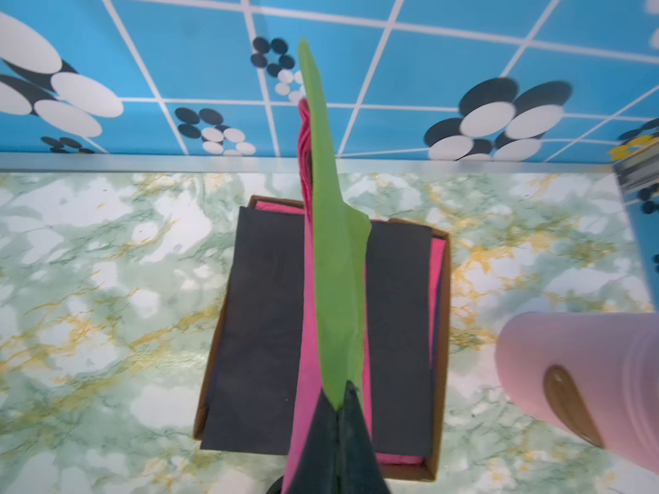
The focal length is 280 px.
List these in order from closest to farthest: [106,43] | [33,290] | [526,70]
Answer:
[106,43]
[526,70]
[33,290]

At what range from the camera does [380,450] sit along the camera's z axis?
237 mm

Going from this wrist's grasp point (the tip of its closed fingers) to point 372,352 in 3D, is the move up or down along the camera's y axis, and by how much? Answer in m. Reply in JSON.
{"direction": "down", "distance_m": 0.042}

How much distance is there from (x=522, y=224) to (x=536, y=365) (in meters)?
0.167

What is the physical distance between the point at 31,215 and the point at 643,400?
567mm

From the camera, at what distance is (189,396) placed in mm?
288

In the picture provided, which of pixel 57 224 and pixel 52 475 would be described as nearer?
pixel 52 475

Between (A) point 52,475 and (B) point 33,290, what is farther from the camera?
(B) point 33,290

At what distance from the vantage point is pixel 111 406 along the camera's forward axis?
0.932 feet

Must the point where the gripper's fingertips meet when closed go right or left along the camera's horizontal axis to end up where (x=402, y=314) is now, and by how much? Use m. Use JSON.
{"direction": "right", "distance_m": 0.070}

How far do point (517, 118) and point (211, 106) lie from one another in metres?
0.339

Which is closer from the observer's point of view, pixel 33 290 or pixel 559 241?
pixel 33 290

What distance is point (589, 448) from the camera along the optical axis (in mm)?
293

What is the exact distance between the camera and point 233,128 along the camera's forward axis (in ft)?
1.061

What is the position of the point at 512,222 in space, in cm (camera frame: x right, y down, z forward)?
(23.1, -2.9, 34.3)

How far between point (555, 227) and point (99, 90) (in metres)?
0.533

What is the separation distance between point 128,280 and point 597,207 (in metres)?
0.579

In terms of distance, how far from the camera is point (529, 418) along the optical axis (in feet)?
0.976

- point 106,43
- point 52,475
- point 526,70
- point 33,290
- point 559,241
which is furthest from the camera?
point 559,241

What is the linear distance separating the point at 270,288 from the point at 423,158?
0.271m

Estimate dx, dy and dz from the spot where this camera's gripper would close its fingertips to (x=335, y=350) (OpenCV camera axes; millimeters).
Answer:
(2, -17, -7)

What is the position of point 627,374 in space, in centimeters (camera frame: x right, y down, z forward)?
(19.2, 7.8, 17.7)

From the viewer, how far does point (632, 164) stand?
369mm

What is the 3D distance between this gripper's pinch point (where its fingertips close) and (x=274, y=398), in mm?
162

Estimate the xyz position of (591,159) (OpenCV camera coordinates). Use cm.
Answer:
(37.0, -11.7, 38.0)

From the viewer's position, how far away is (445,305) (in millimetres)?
268

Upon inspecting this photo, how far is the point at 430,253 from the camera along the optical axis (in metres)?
0.279
